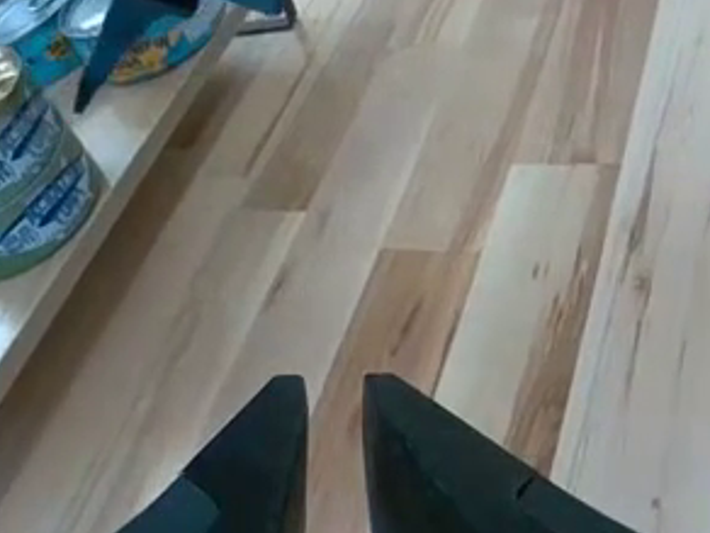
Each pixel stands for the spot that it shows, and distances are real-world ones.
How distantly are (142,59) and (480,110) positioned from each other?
0.562ft

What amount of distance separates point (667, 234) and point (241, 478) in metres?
0.26

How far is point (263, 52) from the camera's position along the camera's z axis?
0.47m

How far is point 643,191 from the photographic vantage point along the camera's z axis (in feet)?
1.03

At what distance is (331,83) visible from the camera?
0.43m

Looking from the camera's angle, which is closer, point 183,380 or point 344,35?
point 183,380

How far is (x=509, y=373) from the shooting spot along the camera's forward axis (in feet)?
0.92

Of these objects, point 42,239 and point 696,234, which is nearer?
point 696,234

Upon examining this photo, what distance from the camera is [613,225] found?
1.007ft

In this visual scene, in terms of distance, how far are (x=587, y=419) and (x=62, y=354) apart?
0.772 feet

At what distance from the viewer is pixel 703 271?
0.28 m

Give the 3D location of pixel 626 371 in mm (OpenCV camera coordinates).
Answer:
(87, 34, 266)

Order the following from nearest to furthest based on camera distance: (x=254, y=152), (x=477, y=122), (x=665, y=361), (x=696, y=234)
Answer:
(x=665, y=361), (x=696, y=234), (x=477, y=122), (x=254, y=152)

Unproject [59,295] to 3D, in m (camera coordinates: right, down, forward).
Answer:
(-0.128, 0.013, 0.329)

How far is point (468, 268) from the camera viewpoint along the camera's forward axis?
1.037ft

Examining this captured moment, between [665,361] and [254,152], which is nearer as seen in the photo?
[665,361]

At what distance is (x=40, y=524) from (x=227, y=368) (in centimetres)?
9.7

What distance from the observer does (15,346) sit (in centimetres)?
31.0

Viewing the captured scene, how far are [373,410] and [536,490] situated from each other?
0.03 m

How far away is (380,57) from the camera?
428 millimetres

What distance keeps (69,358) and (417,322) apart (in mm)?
166

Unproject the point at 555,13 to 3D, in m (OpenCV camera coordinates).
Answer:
(0.097, -0.125, 0.402)

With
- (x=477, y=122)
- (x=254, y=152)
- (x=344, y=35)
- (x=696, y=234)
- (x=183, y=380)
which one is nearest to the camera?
(x=696, y=234)
